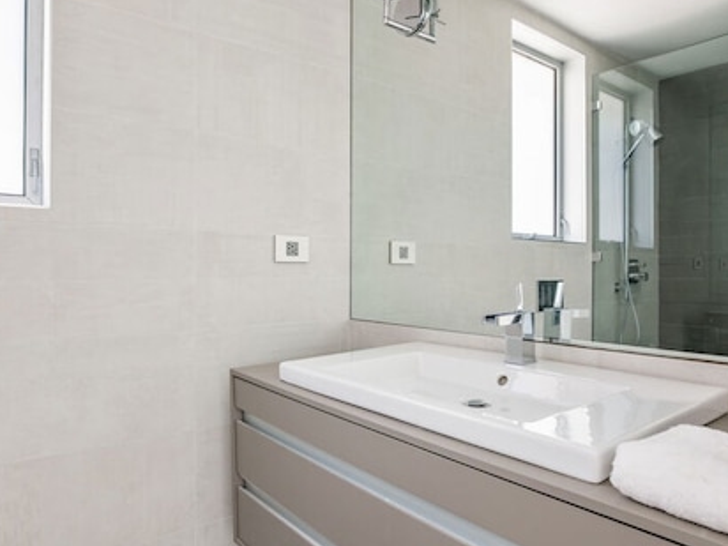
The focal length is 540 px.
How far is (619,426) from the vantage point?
3.03 feet

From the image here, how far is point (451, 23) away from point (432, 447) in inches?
58.1

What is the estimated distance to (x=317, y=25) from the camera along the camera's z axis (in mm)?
1926

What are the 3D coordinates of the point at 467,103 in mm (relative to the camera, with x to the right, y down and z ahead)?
(346, -577, 1860)

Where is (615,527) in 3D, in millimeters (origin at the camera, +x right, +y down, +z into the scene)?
(333, 339, 743)

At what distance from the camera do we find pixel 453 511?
97 cm

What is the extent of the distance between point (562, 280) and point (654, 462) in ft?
2.64

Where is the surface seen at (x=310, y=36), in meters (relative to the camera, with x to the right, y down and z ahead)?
(-0.20, -0.84, 1.91)

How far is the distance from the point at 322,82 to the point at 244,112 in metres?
0.37

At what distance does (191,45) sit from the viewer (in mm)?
1598

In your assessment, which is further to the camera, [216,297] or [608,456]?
[216,297]

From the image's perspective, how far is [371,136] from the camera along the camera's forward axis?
2.04 metres

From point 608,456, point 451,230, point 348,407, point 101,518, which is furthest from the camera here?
point 451,230

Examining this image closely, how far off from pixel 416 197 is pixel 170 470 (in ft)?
4.03

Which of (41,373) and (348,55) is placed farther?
(348,55)

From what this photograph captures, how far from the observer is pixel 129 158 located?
4.84ft

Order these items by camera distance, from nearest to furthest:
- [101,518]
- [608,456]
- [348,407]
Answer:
[608,456] → [348,407] → [101,518]

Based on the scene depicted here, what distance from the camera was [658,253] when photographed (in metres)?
1.30

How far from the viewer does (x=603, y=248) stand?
1.43 m

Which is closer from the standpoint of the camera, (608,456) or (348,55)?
(608,456)

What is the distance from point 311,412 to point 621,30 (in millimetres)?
1215

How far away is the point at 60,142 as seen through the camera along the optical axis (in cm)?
136

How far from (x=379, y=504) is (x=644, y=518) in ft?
1.81
